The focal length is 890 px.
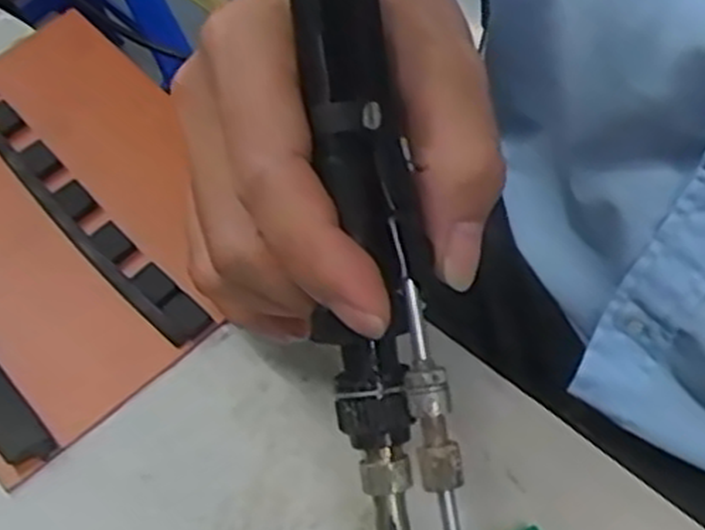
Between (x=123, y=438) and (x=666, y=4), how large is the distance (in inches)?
8.75

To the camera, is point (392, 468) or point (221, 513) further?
point (221, 513)

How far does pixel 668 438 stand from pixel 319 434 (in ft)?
0.624

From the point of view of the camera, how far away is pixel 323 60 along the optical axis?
221mm

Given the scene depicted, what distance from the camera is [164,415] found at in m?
0.284

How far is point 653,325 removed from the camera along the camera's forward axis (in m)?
0.369

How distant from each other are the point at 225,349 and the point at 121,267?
2.06 inches

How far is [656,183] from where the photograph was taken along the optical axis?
1.119 feet

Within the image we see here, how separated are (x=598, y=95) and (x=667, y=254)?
0.068 metres

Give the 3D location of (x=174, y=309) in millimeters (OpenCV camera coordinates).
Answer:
(-60, 15, 302)

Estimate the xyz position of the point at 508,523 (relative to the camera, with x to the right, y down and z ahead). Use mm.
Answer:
(45, 74, 254)

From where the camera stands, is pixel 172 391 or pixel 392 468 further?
pixel 172 391

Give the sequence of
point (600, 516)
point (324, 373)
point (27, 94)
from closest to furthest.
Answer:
point (600, 516) → point (324, 373) → point (27, 94)

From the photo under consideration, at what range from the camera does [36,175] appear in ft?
1.114

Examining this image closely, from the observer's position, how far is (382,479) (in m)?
0.220

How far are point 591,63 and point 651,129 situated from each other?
0.033 m

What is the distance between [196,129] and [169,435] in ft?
0.329

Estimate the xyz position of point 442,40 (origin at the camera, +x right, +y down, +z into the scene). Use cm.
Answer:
(2.5, -6.1, 24.4)

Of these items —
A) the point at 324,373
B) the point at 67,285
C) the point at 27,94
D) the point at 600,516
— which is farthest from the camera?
the point at 27,94

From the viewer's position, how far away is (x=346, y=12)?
0.731 ft

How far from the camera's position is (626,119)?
1.087 ft

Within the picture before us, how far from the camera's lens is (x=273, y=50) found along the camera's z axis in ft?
0.730

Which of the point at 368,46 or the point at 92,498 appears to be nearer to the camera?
the point at 368,46
